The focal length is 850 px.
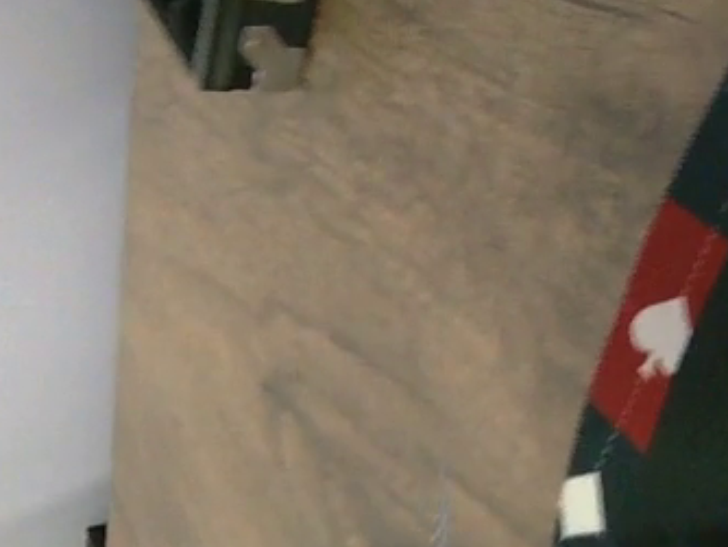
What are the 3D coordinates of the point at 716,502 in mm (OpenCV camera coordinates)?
(60, 39, 137)

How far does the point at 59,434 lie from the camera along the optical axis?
59.7cm

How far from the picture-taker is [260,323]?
319 mm

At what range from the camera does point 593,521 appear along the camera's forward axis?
0.534 feet

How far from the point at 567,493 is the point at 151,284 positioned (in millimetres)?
314

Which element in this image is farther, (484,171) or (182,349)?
(182,349)

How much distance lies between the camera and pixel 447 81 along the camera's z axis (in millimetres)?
209

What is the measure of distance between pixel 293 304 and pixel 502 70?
0.422ft

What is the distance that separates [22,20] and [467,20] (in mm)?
354

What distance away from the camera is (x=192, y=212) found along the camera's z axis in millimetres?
382

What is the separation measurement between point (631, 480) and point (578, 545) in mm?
22

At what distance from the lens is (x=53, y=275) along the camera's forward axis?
1.800 feet

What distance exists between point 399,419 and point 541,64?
10.3 cm

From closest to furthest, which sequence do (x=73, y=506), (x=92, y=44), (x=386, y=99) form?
(x=386, y=99) < (x=92, y=44) < (x=73, y=506)

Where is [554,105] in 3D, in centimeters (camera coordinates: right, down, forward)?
(3.9, -3.4, 17.6)

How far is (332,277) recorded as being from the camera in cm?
26.6

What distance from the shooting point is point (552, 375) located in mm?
177

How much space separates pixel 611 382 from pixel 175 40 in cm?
18.8

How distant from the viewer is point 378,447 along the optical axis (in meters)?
0.244

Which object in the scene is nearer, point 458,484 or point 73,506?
point 458,484

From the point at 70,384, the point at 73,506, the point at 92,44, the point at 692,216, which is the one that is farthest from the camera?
the point at 73,506

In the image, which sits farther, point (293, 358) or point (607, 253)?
point (293, 358)

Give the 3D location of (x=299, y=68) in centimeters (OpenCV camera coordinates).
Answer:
(-2.0, -6.4, 27.7)
